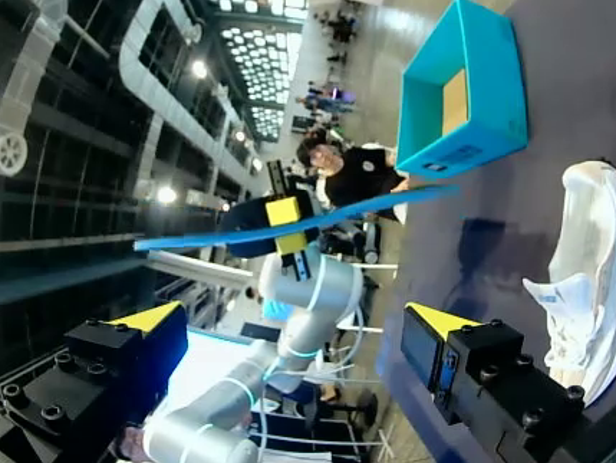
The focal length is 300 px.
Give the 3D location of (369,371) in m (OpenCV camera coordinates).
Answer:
(0.710, 1.619, 3.167)

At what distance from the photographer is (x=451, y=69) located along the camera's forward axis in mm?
665

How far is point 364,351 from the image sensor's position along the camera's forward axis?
3.516 m

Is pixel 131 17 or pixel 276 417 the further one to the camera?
pixel 131 17

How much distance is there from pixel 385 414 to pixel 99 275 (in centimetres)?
527.5

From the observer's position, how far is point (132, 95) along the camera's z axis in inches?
188.06

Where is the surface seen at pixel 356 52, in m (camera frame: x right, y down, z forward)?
(1.250, -4.345, 6.422)

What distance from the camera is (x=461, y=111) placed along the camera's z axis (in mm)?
661

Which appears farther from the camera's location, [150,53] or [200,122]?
[200,122]

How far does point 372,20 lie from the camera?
5.721m

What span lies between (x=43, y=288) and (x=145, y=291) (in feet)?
10.386

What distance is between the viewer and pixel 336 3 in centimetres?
582.1

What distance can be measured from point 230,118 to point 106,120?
142.66 inches

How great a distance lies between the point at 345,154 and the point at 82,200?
16.335 feet

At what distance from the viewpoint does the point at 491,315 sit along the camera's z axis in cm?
46.7

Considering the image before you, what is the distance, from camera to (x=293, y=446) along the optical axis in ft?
7.487

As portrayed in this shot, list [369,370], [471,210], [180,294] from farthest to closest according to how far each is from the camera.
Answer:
[180,294]
[369,370]
[471,210]

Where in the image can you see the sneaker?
[593,263]
